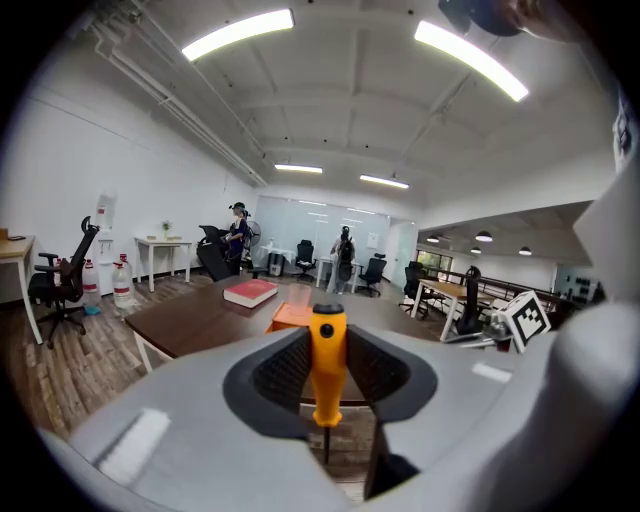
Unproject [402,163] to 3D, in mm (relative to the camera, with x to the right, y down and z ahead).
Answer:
(1982, -2278, 3178)

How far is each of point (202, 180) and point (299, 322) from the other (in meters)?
3.622

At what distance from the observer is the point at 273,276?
3.767m

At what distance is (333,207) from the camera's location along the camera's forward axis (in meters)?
4.339

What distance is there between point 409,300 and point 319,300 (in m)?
3.547

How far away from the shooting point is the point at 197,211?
8.247 feet

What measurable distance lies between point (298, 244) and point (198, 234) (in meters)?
2.499

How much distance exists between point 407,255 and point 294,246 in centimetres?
352.0

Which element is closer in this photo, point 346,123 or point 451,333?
point 451,333

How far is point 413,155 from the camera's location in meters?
3.002

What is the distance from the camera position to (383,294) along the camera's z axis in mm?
3690

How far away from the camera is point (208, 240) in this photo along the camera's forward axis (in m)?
1.099

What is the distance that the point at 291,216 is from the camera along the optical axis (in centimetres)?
439.2

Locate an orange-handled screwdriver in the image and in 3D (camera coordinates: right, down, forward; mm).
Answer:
[327,361], at (3, 81, 99)

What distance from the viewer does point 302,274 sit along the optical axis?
4.085 metres

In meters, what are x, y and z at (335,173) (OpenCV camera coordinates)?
(0.374, -2.488, 4.292)

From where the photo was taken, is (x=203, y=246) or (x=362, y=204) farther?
(x=362, y=204)

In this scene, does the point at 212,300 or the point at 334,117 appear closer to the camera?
the point at 212,300
